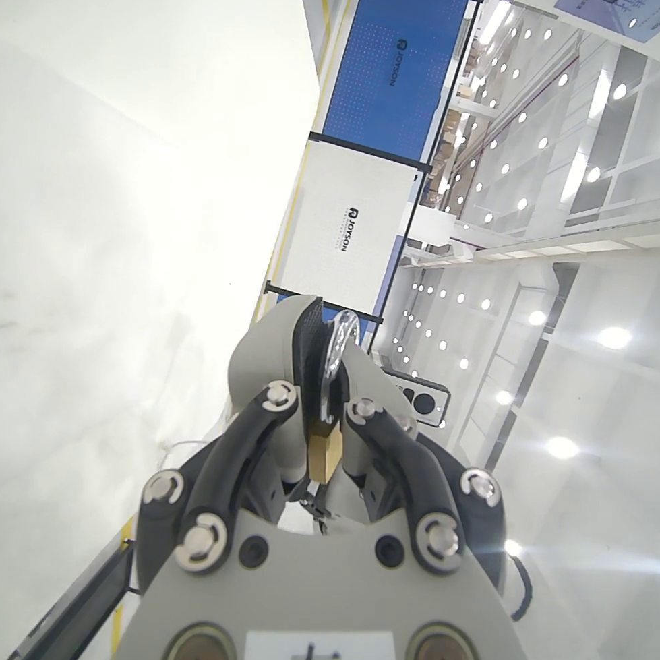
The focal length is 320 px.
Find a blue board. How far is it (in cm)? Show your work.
Location: (406, 25)
Opposite edges: (345, 49), (445, 77)
Size in the image = √((445 - 345)² + (77 - 49)²) = 104 px
Real size ≈ 87.2 cm
Depth = focal length · real size / size in the image = 320 · 87.2 / 104 = 268.3 cm
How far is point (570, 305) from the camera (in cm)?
891.6
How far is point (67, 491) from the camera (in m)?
0.224
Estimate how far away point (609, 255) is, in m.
7.987
